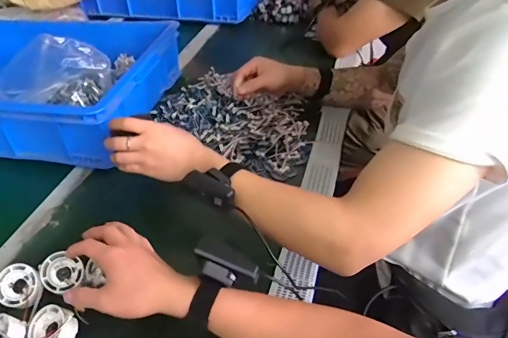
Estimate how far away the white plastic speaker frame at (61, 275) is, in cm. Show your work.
Endpoints: (39, 270), (84, 270)
Actual span ≈ 5.9 cm
Span in the image = 84 − 39 = 45 px
Focal length ≈ 400 px
Depth = focal length × actual span ÷ span in the image = 400 × 5.9 ÷ 45 = 52.4 cm
